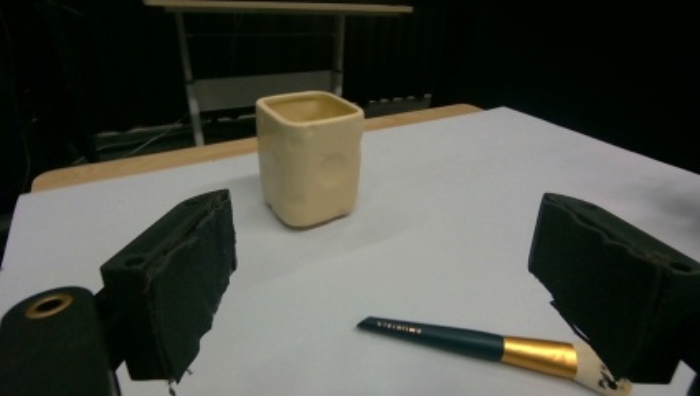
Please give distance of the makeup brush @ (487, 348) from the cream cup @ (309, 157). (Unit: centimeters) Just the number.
19.8
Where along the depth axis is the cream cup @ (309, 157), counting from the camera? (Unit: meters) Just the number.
0.308
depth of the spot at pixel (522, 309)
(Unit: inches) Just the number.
11.3
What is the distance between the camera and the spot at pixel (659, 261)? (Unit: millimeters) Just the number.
64
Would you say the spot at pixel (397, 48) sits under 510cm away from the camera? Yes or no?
yes
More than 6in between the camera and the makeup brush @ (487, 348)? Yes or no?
yes
